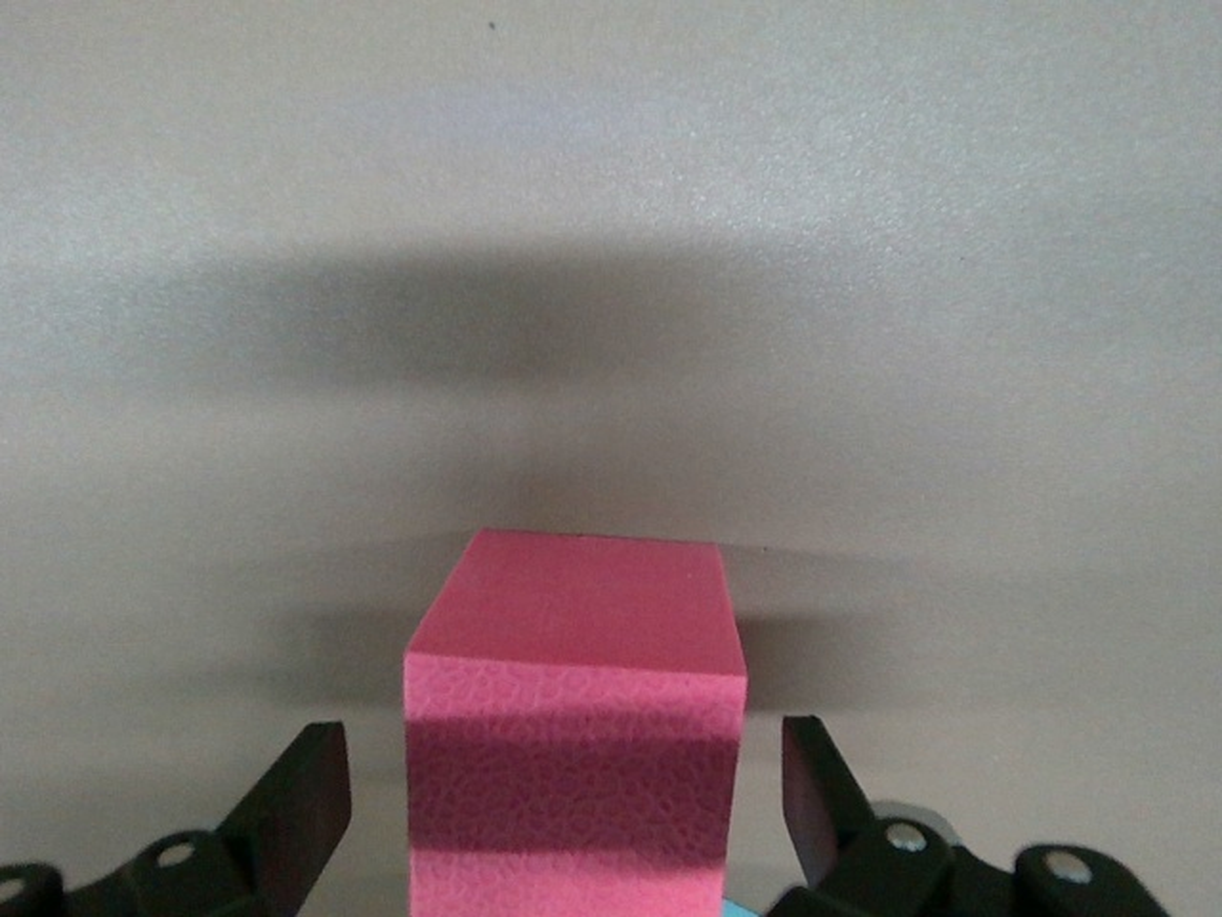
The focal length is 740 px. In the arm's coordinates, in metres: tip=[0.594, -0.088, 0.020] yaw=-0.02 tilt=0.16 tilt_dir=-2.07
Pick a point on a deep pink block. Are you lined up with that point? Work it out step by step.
Deep pink block: pixel (575, 673)
Spot straight below the gripper: (566, 730)
Error right in the image ≈ 0.006 m
Error up in the image ≈ 0.033 m
Image right, in the arm's axes = (cos(yaw), sin(yaw)) = (cos(-0.02), sin(-0.02)) = (1.000, -0.020)
Image up, in the arm's axes = (-sin(yaw), cos(yaw)) = (0.020, 1.000)
Move = error right · image right + error up · image up = 0.006 · (1.000, -0.020) + 0.033 · (0.020, 1.000) = (0.007, 0.033) m
New position = tip + move = (0.594, -0.088) + (0.007, 0.033) = (0.601, -0.055) m
Length of the move = √(0.007² + 0.033²) = 0.034 m
Lined up (within 0.02 m)? 0.034 ≥ 0.02, so no
